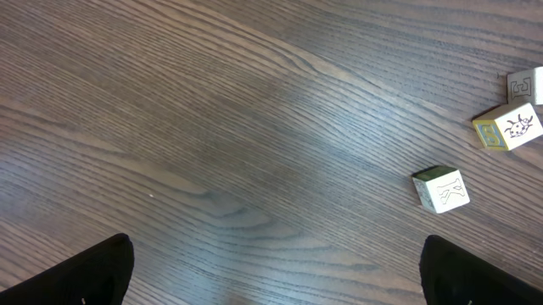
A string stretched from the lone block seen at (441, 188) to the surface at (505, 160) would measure 8 centimetres.
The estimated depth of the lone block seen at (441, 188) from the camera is 23 centimetres.
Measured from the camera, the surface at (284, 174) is 27 centimetres away.
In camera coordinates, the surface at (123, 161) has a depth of 28 centimetres.
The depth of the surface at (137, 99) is 27 centimetres.
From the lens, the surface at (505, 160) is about 26 centimetres away.
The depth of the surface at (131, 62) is 27 centimetres.
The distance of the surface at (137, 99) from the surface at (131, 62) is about 4 centimetres.
